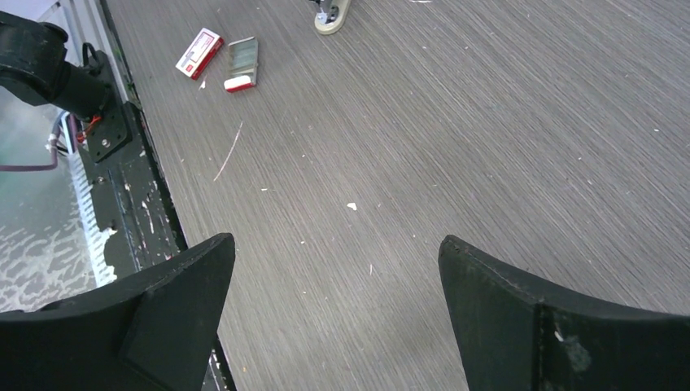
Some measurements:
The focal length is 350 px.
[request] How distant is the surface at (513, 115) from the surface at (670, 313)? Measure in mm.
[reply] 192 mm.
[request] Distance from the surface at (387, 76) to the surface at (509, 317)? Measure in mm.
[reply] 330 mm.
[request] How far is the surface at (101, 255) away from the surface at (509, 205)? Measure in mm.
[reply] 480 mm.
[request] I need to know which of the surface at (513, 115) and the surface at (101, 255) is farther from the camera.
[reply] The surface at (101, 255).
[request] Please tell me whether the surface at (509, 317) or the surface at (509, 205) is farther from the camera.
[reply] The surface at (509, 205).
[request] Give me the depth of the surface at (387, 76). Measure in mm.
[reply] 376 mm.
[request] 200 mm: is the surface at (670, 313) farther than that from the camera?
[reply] Yes.
